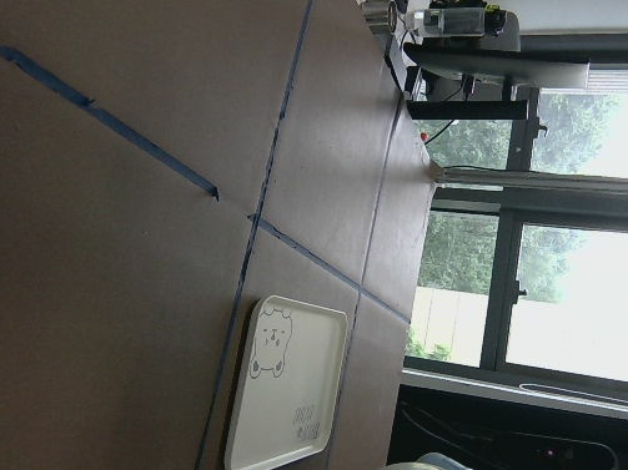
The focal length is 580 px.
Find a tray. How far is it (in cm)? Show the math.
Location: (284, 412)
Endpoints: (273, 468), (303, 303)
Apparent span = sqrt((303 - 273)^2 + (468 - 303)^2) = 168 px
Physical span ≈ 22.3 cm
Depth = focal length * physical span / apparent span = 580 * 22.3 / 168 = 77.0 cm
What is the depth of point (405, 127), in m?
1.21
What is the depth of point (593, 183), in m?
1.36
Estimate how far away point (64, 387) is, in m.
0.44
